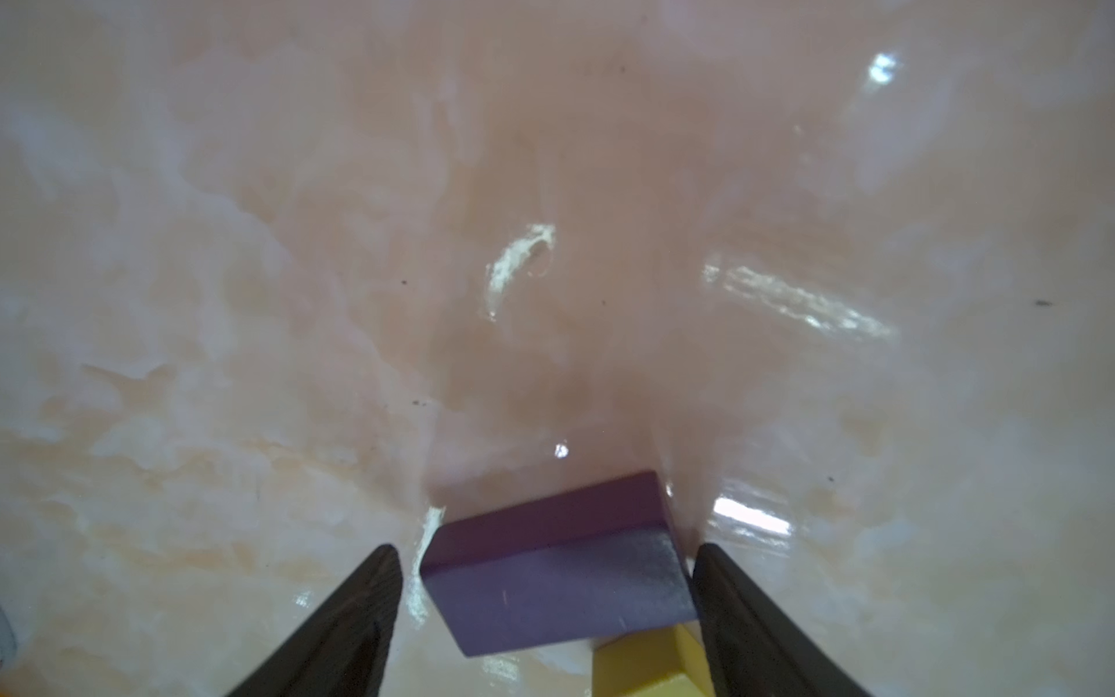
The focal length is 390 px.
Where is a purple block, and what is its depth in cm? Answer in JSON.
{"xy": [567, 567], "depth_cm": 8.8}
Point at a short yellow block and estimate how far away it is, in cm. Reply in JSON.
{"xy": [652, 664], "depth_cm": 10.0}
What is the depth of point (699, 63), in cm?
6.7
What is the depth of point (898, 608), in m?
0.097
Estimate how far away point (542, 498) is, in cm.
9.9
